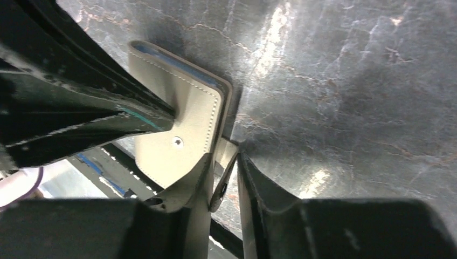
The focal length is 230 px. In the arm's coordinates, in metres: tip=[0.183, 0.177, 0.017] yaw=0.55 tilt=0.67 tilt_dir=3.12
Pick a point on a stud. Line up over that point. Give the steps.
Stud: at (177, 141)
Spot straight below the gripper: (234, 148)
Error right in the picture: about -0.040 m
Error up in the picture: about -0.001 m
Picture right, in the arm's axes = (cos(yaw), sin(yaw)) = (cos(0.55), sin(0.55)) = (0.853, 0.523)
Picture up, in the arm's axes = (-sin(yaw), cos(yaw)) = (-0.523, 0.853)
Move = error right * picture right + error up * picture up = -0.040 * (0.853, 0.523) + (-0.001) * (-0.523, 0.853) = (-0.034, -0.022) m
New position = tip + move = (0.183, 0.177) + (-0.034, -0.022) = (0.149, 0.155) m
Distance to move = sqrt((-0.034)^2 + (-0.022)^2) = 0.040 m
Lined up before moving (within 0.02 m)? 0.040 >= 0.02, so no
